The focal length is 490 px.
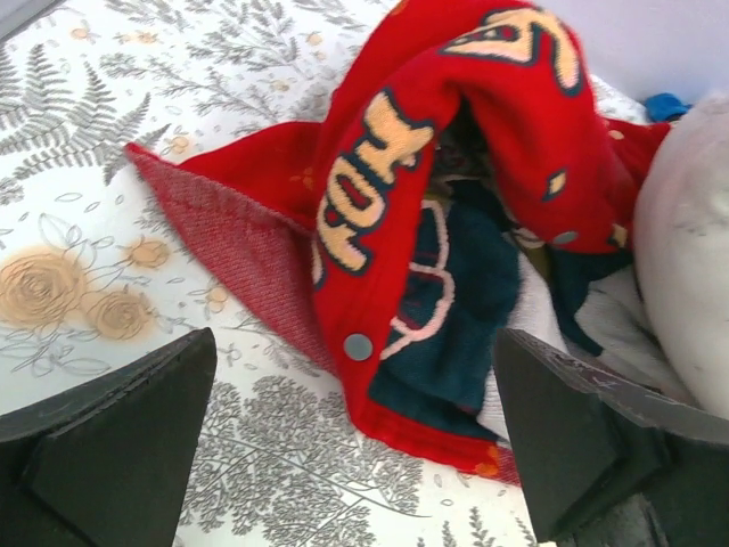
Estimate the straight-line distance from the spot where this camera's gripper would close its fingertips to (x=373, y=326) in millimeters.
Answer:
87

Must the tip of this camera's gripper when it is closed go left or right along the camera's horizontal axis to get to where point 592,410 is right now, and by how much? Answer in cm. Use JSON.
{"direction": "right", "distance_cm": 4.4}

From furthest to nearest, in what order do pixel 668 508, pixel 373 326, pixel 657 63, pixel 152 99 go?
pixel 657 63
pixel 152 99
pixel 373 326
pixel 668 508

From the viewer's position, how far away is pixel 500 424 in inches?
9.61

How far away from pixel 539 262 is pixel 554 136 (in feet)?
0.39

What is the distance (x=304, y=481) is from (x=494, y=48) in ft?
0.73

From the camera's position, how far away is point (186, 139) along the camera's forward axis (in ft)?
1.04

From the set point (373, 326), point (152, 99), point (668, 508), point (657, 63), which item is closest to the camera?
point (668, 508)

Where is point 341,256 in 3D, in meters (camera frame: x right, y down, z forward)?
(-0.011, -0.008, 0.231)

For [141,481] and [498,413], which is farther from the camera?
[498,413]

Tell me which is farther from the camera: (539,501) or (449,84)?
(449,84)

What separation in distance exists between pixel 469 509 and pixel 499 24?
0.25 metres

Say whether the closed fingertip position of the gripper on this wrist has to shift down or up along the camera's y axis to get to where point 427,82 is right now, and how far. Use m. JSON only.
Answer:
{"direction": "up", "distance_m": 0.099}

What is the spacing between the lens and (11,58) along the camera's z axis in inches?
11.88

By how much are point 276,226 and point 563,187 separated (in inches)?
6.18

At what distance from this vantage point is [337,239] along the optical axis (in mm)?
229

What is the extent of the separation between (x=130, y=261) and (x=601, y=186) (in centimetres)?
26.0

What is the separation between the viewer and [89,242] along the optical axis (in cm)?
26.6

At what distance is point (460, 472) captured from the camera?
278 millimetres

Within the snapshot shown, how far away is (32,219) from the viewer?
0.858 feet

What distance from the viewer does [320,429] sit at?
263mm

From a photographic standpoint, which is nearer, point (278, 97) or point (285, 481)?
point (285, 481)

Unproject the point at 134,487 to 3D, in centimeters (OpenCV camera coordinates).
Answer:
(-4.5, 4.2, 9.5)

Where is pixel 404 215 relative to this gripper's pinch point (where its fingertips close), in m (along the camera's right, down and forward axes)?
(0.021, -0.046, 0.075)

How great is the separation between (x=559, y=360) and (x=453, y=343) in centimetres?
14.2

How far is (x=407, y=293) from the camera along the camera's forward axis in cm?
26.4

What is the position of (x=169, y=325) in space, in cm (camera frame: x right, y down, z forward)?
(-10.5, 2.8, 26.1)
